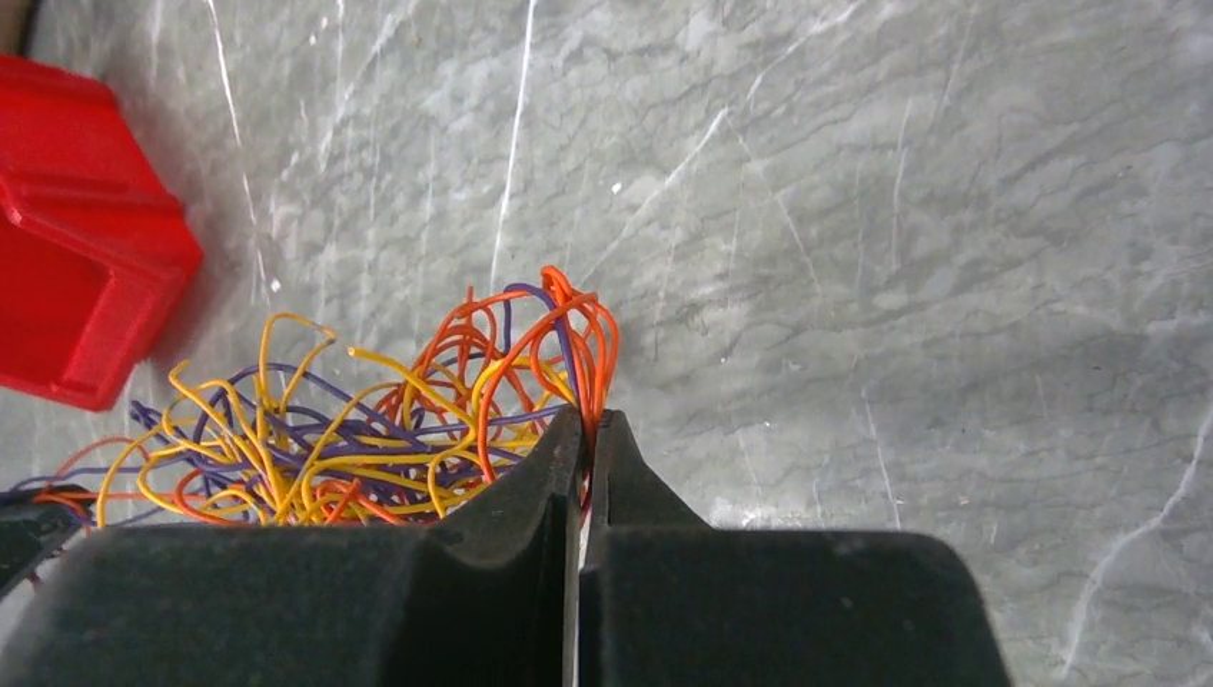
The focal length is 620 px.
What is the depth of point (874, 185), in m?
0.187
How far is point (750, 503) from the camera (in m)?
0.215
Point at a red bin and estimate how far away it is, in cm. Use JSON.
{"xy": [99, 246], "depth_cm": 29.4}
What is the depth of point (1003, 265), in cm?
17.4
